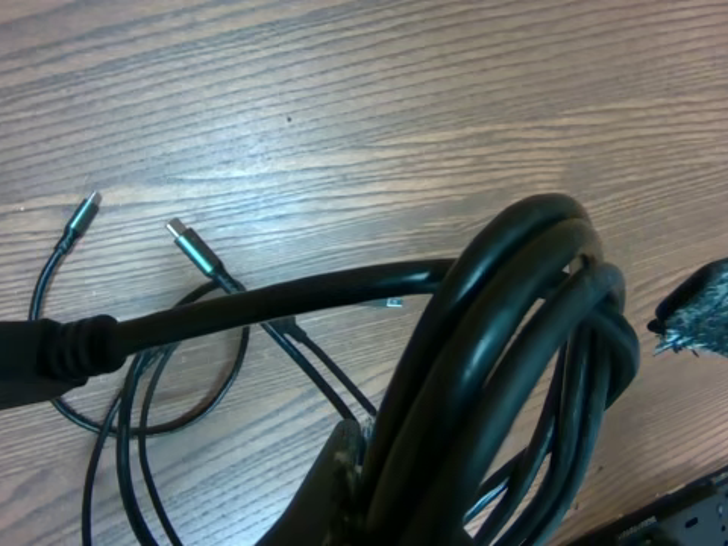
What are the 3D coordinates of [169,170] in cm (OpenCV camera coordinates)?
(-12.9, -6.8, 33.0)

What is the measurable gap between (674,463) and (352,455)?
0.51 meters

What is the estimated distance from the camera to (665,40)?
17.86 inches

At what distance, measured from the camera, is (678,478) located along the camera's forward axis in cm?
46.1

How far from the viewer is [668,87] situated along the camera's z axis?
45.5cm

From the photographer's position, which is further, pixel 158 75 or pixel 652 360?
pixel 652 360

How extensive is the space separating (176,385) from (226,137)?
17.2cm

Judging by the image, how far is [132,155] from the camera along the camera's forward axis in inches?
12.73

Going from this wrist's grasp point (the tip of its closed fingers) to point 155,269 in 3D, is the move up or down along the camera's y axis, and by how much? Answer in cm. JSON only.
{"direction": "up", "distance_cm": 3.6}

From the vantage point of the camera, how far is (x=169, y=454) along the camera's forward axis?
33.1cm

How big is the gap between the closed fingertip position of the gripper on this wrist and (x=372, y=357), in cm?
27.8

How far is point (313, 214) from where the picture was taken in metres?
0.36

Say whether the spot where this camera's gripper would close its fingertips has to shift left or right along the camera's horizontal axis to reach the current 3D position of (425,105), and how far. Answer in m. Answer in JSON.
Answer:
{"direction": "right", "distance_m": 0.046}

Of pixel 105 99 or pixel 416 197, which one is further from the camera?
pixel 416 197

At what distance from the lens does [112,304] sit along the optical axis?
0.32 metres

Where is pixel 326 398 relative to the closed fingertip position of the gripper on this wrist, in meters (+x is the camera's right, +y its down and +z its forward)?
(-0.029, 0.058, 0.266)

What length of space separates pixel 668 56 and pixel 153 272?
490mm

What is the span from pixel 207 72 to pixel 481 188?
222 mm

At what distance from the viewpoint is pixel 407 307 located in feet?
1.24

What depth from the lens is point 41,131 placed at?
30.9 centimetres

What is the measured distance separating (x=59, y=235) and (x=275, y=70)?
17.9 cm

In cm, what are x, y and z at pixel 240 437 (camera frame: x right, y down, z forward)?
(-8.5, 11.4, 34.4)

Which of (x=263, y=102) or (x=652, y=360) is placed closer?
(x=263, y=102)

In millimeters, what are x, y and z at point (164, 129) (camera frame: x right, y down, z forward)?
(-132, -95, 329)

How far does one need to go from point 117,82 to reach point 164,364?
0.19 meters
